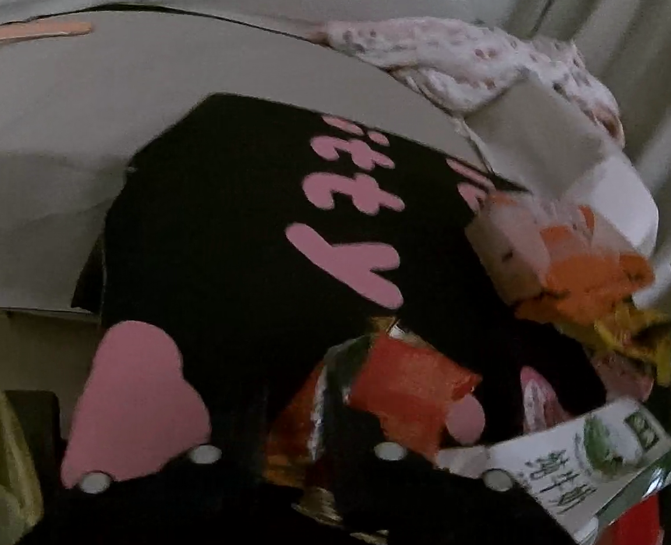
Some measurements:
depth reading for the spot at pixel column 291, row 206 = 21.5cm.
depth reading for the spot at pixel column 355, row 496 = 6.4cm.
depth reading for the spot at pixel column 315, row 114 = 32.5cm.
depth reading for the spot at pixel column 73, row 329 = 47.7cm.
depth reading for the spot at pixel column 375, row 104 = 51.5cm.
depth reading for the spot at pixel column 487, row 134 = 68.1cm.
